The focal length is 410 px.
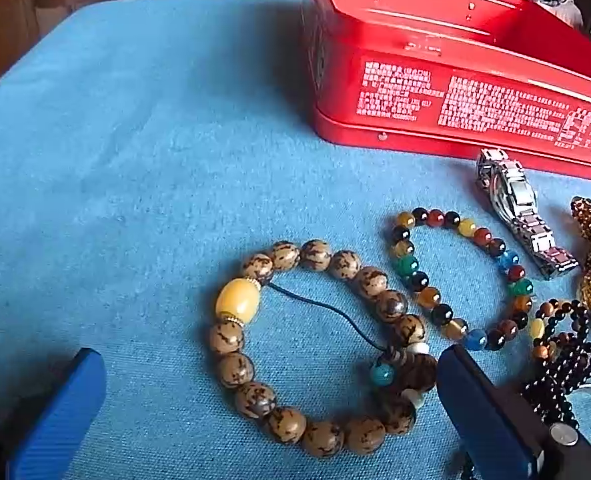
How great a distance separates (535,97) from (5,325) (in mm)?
262

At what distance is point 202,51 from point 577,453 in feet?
1.020

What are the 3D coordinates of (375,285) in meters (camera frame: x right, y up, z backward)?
(0.028, -0.016, -0.140)

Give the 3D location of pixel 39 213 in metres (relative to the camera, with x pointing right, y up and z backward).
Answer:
(-0.112, 0.011, -0.154)

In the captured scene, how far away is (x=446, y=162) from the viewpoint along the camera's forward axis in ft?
0.684

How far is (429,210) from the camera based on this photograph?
0.591ft

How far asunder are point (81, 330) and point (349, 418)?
91 mm

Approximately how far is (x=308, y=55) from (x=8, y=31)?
2.607 metres

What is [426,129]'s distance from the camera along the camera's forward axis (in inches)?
7.84

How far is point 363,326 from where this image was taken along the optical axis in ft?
0.448

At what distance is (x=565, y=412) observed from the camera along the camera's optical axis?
0.102m

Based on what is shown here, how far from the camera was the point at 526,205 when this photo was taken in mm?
177

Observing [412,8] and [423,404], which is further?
[412,8]

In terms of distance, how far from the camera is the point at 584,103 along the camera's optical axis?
18.1 centimetres

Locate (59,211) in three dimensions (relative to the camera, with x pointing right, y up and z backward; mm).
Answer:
(-102, 12, -157)

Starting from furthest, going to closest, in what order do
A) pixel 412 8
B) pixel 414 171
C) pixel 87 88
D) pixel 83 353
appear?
pixel 412 8 → pixel 87 88 → pixel 414 171 → pixel 83 353

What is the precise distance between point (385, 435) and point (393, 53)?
15.4 cm

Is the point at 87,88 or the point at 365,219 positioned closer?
the point at 365,219

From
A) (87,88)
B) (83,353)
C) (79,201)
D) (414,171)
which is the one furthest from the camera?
(87,88)

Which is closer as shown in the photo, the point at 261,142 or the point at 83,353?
the point at 83,353

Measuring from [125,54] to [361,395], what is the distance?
0.283m

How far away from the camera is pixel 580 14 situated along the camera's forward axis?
156.0 cm

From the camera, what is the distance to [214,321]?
0.132m
